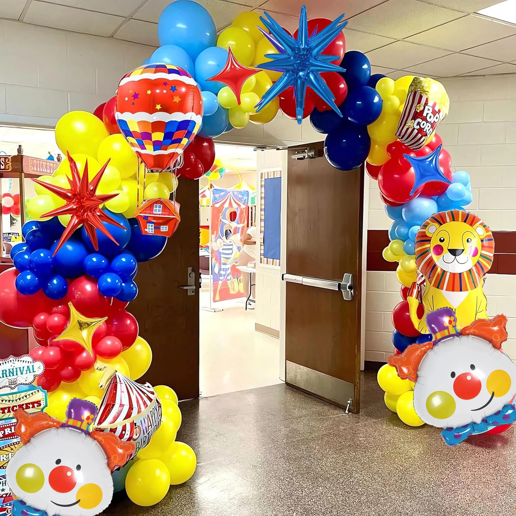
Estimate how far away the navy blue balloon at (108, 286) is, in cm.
224.6
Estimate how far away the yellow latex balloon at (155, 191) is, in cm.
237.7
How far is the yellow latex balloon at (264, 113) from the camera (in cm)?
278.1
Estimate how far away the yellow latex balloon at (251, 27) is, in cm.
262.1
